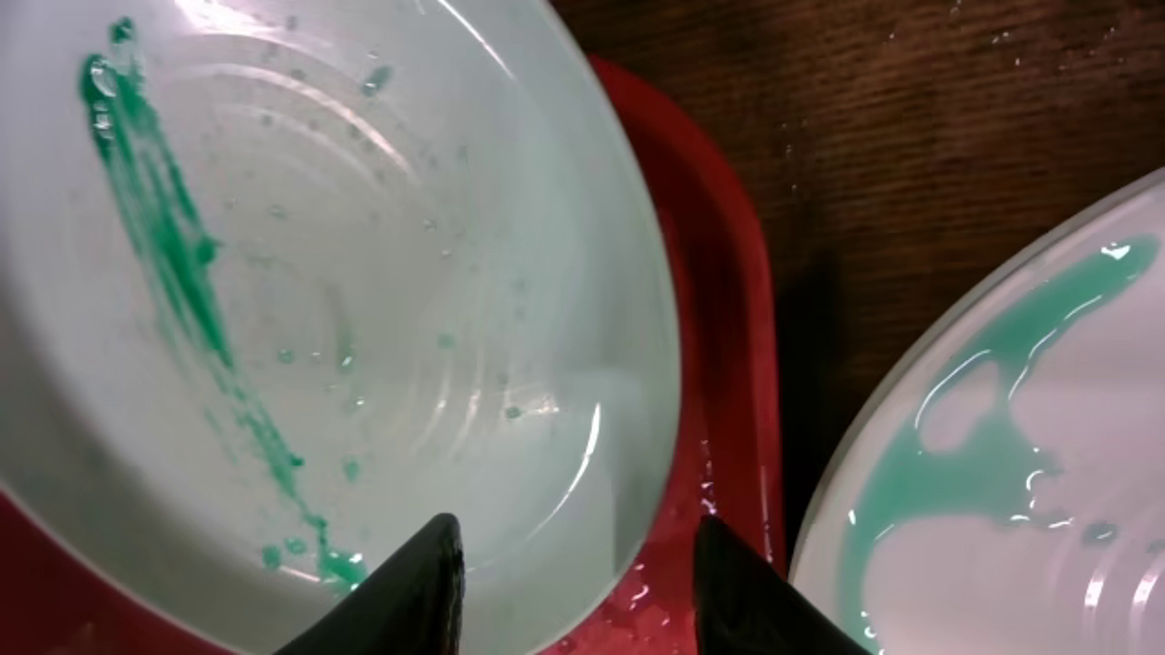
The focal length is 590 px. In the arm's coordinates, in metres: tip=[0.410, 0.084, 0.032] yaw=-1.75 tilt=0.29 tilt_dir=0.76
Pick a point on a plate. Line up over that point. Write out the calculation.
Plate: pixel (980, 548)
Going straight down, the gripper lands at: (602, 477)
Gap right in the image ≈ 0.070 m
Gap up in the image ≈ -0.010 m
Image right, in the arm's axes = (cos(yaw), sin(yaw)) = (cos(-1.75), sin(-1.75)) = (-0.178, -0.984)
Image up, in the arm's axes = (-sin(yaw), cos(yaw)) = (0.984, -0.178)
Move = gap right · image right + gap up · image up = 0.070 · (-0.178, -0.984) + (-0.010) · (0.984, -0.178) = (-0.022, -0.067) m
Goal = tip + move = (0.410, 0.084) + (-0.022, -0.067) = (0.388, 0.017) m
Distance to move = √((-0.022)² + (-0.067)²) = 0.071 m
Lined up before the move (within 0.02 m)? 0.071 ≥ 0.02, so no
